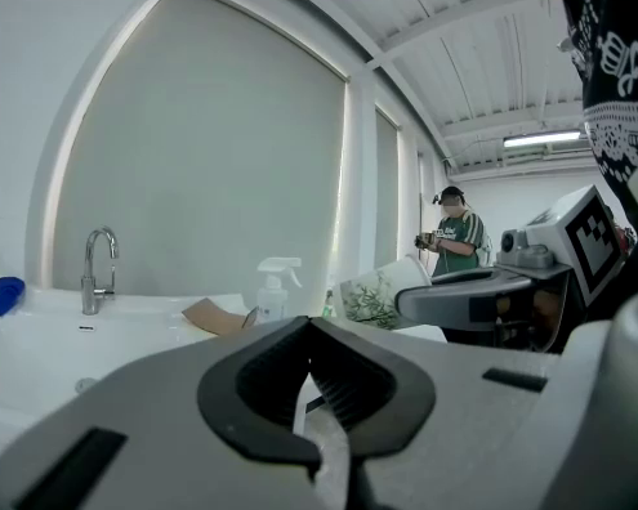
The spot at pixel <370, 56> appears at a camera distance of 122 cm.
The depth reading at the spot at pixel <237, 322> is 56 cm.
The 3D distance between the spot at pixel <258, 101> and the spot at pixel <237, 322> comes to 111 cm.
